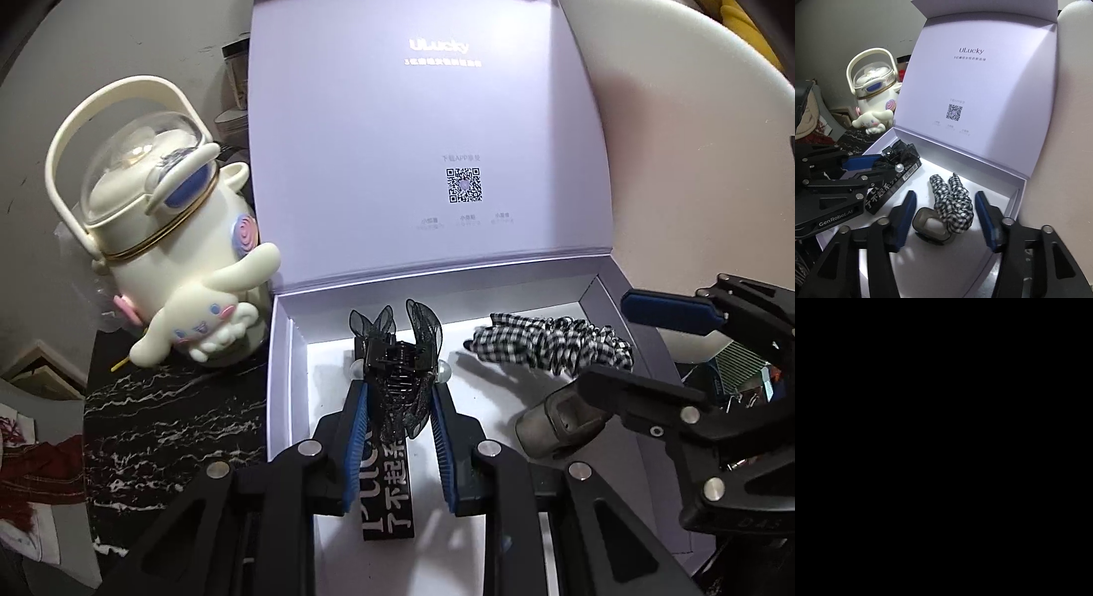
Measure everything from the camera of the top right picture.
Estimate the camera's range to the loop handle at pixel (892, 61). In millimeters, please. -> 210 mm
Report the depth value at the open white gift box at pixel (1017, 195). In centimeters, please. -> 14.3 cm
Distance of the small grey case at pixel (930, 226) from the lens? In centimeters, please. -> 12.9 cm
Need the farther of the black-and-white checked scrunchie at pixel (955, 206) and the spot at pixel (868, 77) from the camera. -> the spot at pixel (868, 77)
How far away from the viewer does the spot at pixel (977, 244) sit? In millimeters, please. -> 142 mm
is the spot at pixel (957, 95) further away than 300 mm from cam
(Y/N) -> N
